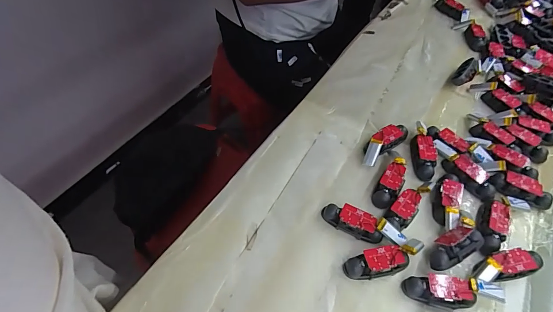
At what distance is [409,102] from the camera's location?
459 millimetres

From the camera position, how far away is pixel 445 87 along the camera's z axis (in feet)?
1.588

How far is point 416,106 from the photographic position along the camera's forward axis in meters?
0.455

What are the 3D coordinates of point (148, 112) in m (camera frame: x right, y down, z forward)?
(-0.461, -0.157, 1.176)

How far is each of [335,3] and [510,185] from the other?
0.695m

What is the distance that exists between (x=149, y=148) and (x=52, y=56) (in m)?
0.495

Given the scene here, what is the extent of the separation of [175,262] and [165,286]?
0.86 inches

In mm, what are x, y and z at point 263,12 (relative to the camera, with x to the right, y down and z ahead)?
(-28, -307, 698)

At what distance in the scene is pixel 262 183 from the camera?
370mm

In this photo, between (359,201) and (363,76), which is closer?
(359,201)

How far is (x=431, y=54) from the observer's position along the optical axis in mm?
534

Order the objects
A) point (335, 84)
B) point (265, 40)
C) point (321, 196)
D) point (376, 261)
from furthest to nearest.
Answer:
point (265, 40) > point (335, 84) > point (321, 196) > point (376, 261)

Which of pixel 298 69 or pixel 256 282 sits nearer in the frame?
pixel 256 282

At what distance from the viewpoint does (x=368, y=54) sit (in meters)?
0.525

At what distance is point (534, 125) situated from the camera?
1.373ft

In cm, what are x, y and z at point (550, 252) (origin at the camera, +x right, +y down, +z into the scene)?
(28.1, 9.8, 33.4)

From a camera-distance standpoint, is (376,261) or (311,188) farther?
(311,188)

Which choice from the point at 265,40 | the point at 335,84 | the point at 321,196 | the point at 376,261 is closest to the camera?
the point at 376,261

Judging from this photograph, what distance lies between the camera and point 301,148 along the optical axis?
1.301ft

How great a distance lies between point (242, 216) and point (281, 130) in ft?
0.427

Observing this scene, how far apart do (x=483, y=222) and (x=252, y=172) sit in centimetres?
25.2

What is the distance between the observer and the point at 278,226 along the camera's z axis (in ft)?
1.111

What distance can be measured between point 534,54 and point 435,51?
140 millimetres
